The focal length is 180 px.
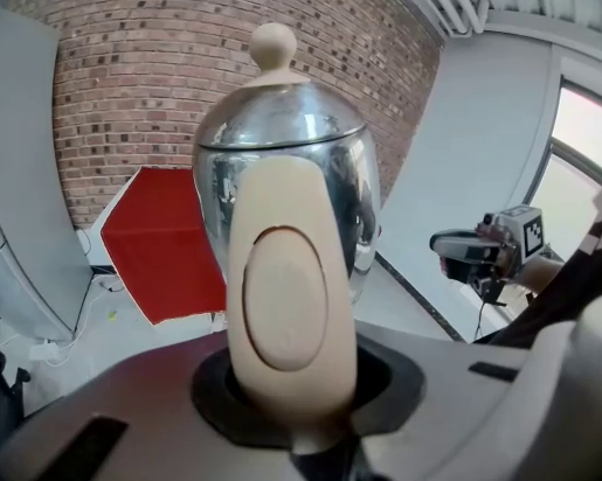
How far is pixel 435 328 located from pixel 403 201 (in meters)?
1.25

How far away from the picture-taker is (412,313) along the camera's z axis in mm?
1379

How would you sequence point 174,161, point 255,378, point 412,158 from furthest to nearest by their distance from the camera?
point 412,158 > point 174,161 > point 255,378

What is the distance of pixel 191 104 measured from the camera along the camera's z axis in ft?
2.16

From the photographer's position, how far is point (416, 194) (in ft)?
5.00

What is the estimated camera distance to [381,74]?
927 millimetres

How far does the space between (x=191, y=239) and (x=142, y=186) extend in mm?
416

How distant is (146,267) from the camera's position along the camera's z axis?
0.47m

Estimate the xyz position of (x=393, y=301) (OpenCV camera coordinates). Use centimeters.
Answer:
(82.9, 56.1, 146.0)

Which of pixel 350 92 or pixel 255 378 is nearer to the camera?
pixel 255 378

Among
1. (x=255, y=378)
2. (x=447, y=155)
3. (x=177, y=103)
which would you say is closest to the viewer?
(x=255, y=378)

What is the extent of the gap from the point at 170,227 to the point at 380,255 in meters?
1.94

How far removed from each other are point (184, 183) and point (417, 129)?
203.6 cm

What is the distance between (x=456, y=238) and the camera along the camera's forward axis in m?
0.21

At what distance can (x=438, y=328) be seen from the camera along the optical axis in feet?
4.17

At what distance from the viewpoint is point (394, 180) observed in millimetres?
1685

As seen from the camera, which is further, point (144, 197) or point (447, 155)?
point (447, 155)

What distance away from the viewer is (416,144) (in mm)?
1436

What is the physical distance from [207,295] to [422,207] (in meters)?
1.83

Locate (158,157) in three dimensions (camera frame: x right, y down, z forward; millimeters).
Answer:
(-772, -441, 735)

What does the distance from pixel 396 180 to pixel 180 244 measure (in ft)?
6.41

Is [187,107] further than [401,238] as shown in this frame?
No

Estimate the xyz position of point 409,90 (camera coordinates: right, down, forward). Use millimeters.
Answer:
(960, -1295, 1092)
